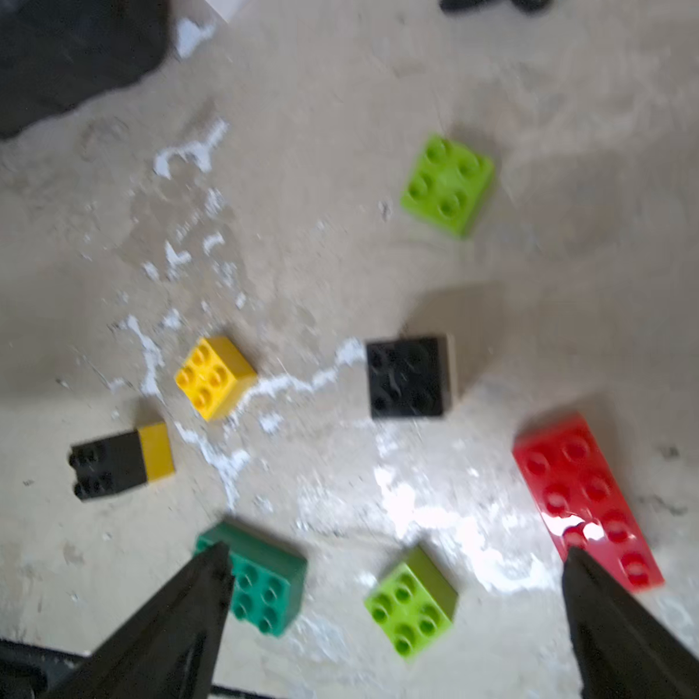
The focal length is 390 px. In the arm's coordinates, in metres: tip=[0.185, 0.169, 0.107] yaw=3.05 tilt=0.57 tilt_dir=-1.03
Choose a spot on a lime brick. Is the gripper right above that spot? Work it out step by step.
Lime brick: pixel (411, 603)
Where the gripper would land: (464, 457)
Gap right in the image ≈ -0.020 m
Gap up in the image ≈ -0.061 m
Image right, in the arm's axes = (cos(yaw), sin(yaw)) = (cos(3.05), sin(3.05)) = (-0.996, 0.091)
Image up, in the arm's axes = (-sin(yaw), cos(yaw)) = (-0.091, -0.996)
Move = gap right × image right + gap up × image up = -0.020 × (-0.996, 0.091) + (-0.061) × (-0.091, -0.996) = (0.025, 0.059) m
Goal = tip + move = (0.185, 0.169) + (0.025, 0.059) = (0.210, 0.228) m
Length of the move = √(0.025² + 0.059²) = 0.064 m
Lined up (within 0.02 m)? 0.064 ≥ 0.02, so no
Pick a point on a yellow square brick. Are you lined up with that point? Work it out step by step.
Yellow square brick: pixel (217, 374)
Where the gripper would land: (464, 457)
Gap right in the image ≈ -0.129 m
Gap up in the image ≈ 0.034 m
Image right, in the arm's axes = (cos(yaw), sin(yaw)) = (cos(3.05), sin(3.05)) = (-0.996, 0.091)
Image up, in the arm's axes = (-sin(yaw), cos(yaw)) = (-0.091, -0.996)
Move = gap right × image right + gap up × image up = -0.129 × (-0.996, 0.091) + 0.034 × (-0.091, -0.996) = (0.125, -0.046) m
Goal = tip + move = (0.185, 0.169) + (0.125, -0.046) = (0.310, 0.123) m
Length of the move = √(0.125² + (-0.046)²) = 0.133 m
Lined up (within 0.02 m)? 0.133 ≥ 0.02, so no
